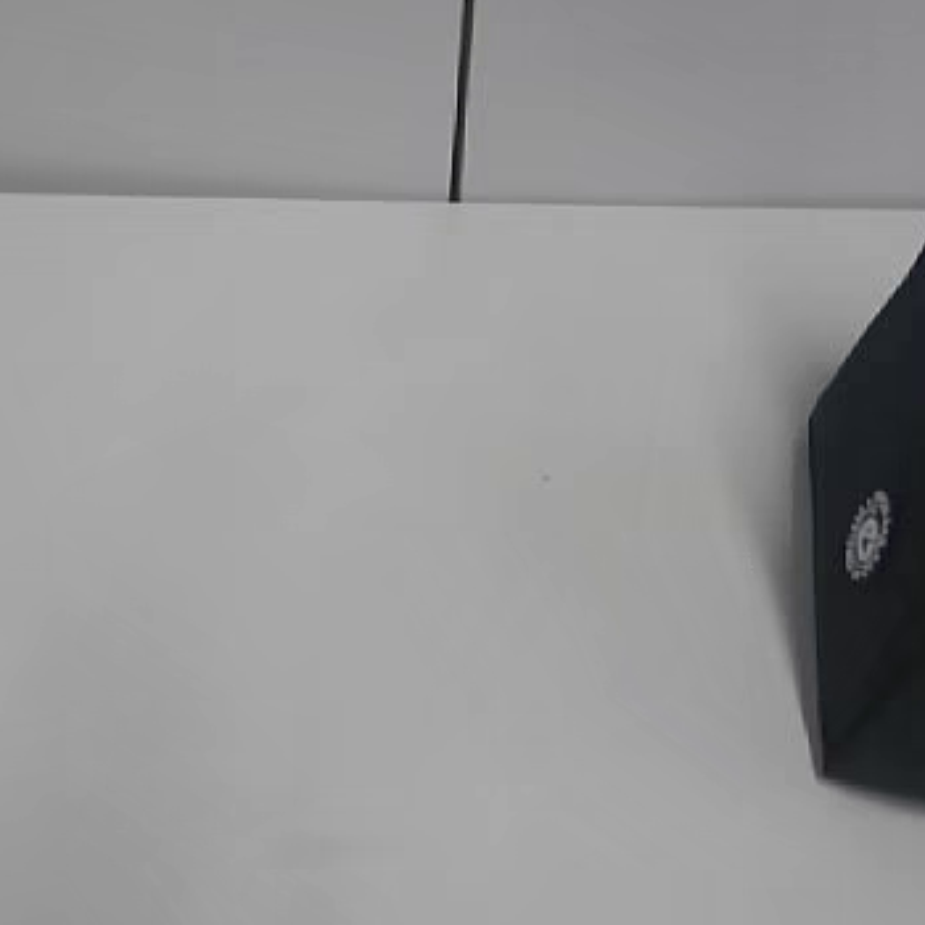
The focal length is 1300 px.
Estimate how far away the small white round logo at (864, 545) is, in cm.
53.1
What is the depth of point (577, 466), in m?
0.642
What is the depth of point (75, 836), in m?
0.462
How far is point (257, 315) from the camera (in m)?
0.710
